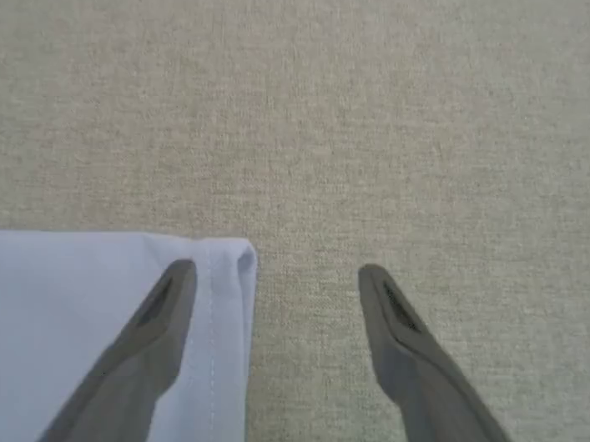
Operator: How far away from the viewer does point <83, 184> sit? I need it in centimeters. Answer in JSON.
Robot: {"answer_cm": 15}
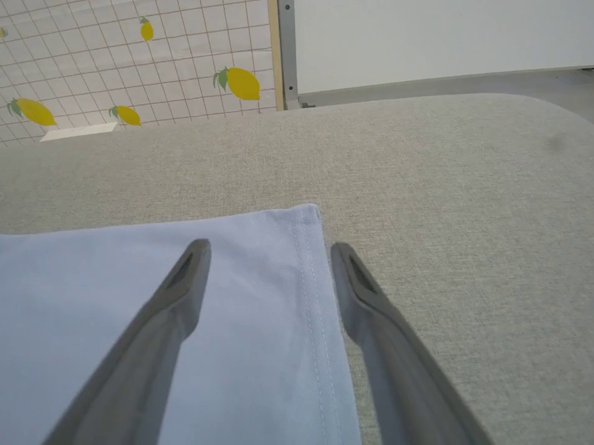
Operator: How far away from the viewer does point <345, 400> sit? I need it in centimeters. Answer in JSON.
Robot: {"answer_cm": 14}
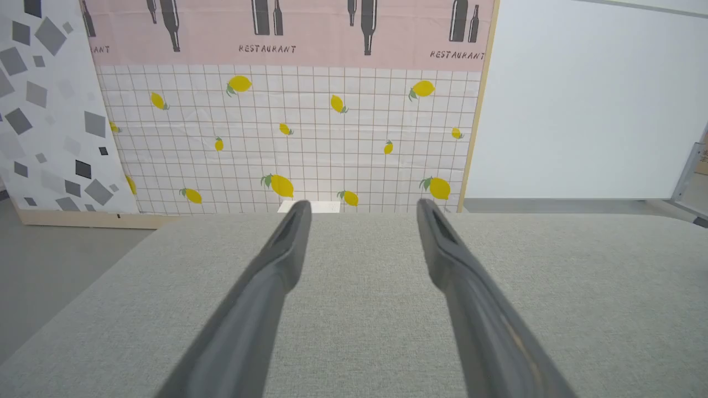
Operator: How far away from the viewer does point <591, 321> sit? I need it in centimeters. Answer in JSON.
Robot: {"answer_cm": 27}
